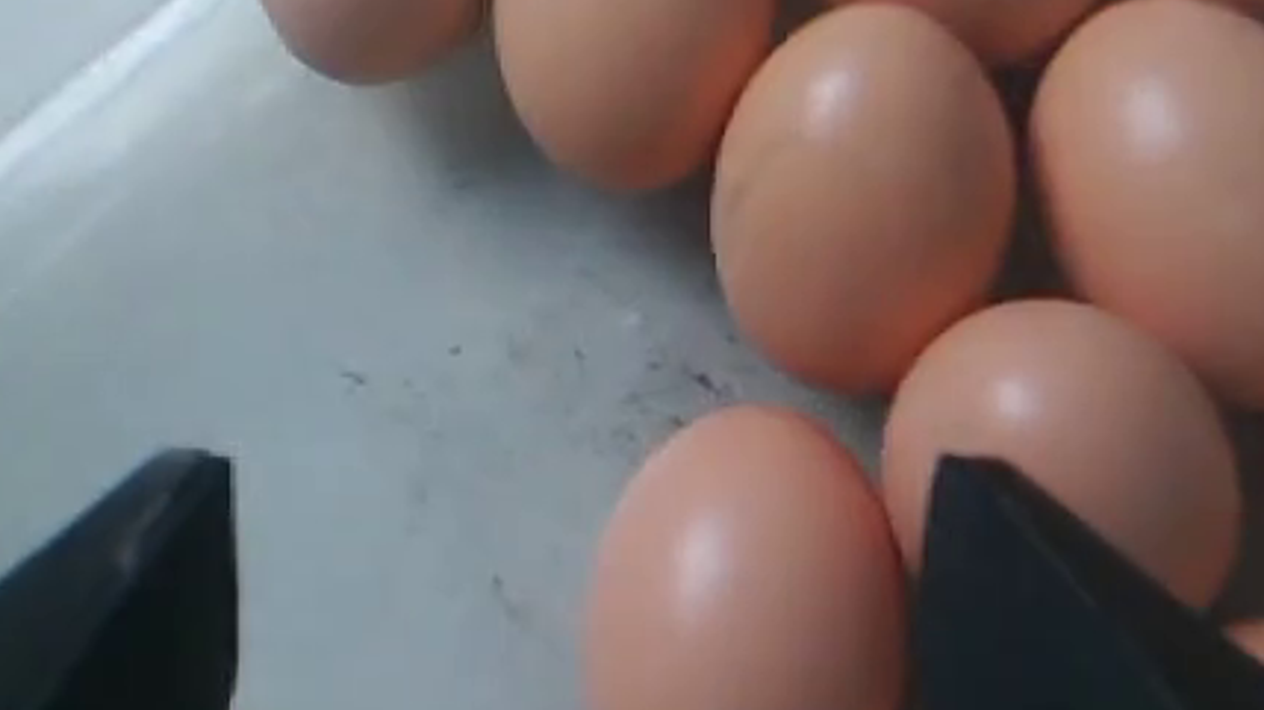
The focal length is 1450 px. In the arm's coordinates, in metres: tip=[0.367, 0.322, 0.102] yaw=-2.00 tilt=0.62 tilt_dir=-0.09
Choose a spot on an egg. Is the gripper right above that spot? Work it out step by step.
Egg: at (746, 605)
Going straight down, the gripper lands at: (694, 540)
Gap right in the image ≈ 0.006 m
Gap up in the image ≈ -0.007 m
Image right, in the arm's axes = (cos(yaw), sin(yaw)) = (cos(-2.00), sin(-2.00)) = (-0.416, -0.909)
Image up, in the arm's axes = (-sin(yaw), cos(yaw)) = (0.909, -0.416)
Move = gap right · image right + gap up · image up = 0.006 · (-0.416, -0.909) + (-0.007) · (0.909, -0.416) = (-0.009, -0.003) m
Goal = tip + move = (0.367, 0.322) + (-0.009, -0.003) = (0.358, 0.319) m
Distance to move = √((-0.009)² + (-0.003)²) = 0.009 m
Lined up (within 0.02 m)? 0.009 < 0.02, so yes
